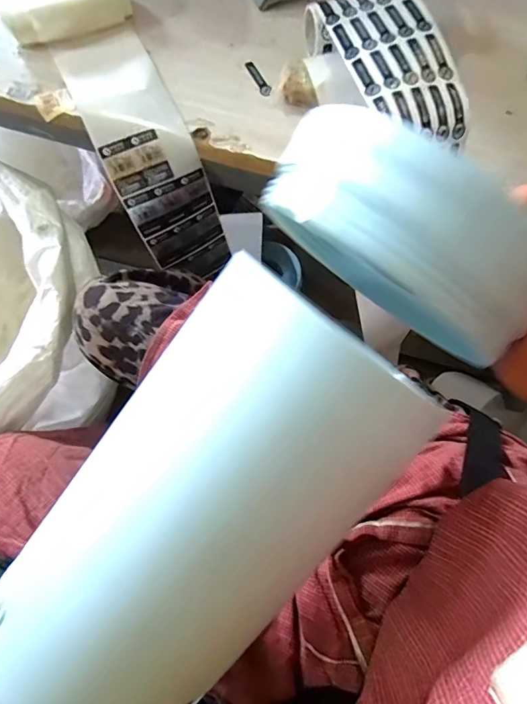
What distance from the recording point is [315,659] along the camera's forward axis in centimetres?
36.5

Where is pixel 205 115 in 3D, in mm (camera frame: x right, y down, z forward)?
(-65, -265, 473)

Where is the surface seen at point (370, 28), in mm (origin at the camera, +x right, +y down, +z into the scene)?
(108, -327, 420)

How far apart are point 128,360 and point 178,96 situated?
0.991 ft

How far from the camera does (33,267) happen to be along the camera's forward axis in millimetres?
525

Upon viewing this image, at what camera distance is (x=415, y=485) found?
382mm

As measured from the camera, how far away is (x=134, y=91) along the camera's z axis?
47.7 cm

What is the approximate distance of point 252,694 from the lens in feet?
1.273

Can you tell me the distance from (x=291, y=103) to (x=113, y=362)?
35.1 cm

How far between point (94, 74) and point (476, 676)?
624 millimetres

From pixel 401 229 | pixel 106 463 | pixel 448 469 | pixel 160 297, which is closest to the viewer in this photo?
pixel 401 229

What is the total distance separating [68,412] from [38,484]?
129 millimetres

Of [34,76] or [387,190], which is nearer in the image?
[387,190]

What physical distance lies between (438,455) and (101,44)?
58.8cm

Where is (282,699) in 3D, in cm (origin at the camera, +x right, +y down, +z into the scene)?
(1.7, 31.2, 38.5)

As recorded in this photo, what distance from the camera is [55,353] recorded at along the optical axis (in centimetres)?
48.2

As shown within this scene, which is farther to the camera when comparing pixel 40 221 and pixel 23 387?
pixel 40 221

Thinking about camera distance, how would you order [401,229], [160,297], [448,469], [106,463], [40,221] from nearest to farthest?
[401,229]
[106,463]
[448,469]
[160,297]
[40,221]

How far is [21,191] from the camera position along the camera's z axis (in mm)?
530

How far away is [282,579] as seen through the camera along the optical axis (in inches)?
13.51

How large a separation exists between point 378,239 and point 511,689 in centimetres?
20.1

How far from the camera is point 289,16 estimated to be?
1.670 ft

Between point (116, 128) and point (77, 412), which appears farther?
point (77, 412)
